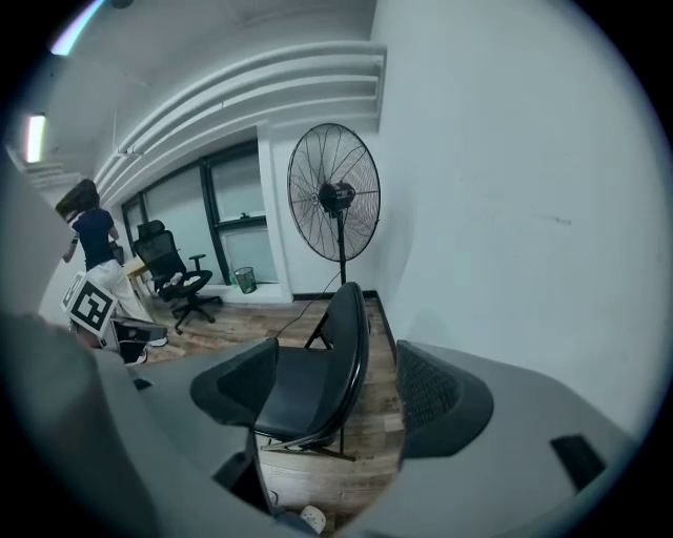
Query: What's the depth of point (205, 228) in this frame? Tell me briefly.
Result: Depth: 1.68 meters.
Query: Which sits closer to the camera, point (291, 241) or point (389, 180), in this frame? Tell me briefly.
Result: Point (389, 180).
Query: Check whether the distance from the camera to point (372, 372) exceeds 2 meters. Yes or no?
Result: no
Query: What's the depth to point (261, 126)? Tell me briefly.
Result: I'd estimate 1.03 meters.
